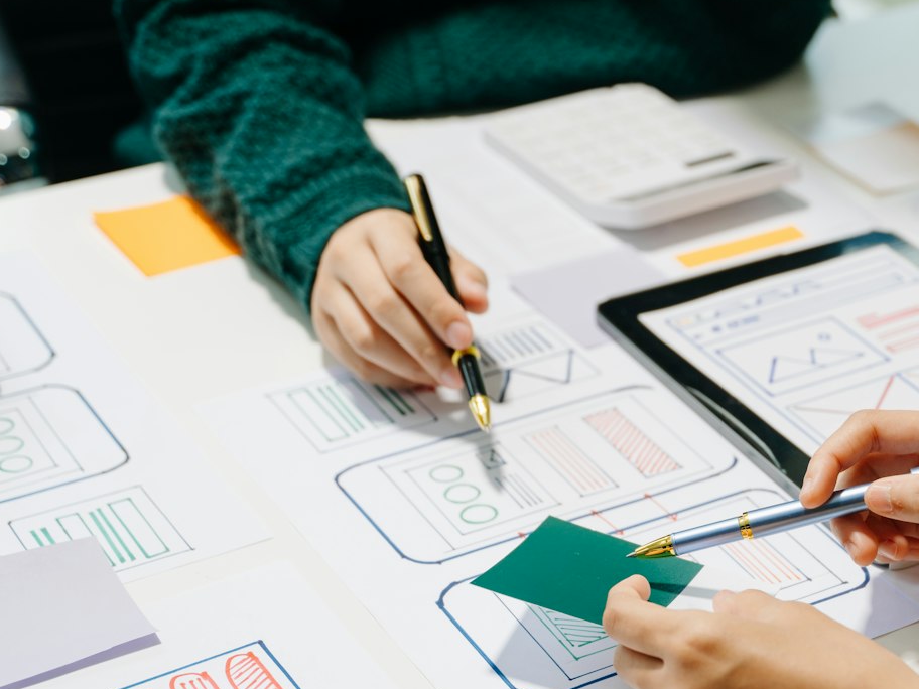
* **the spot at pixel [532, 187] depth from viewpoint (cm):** 90.3
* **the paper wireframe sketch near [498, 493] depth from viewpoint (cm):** 72.0
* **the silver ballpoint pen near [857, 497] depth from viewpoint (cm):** 67.3
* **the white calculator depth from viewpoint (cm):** 89.7
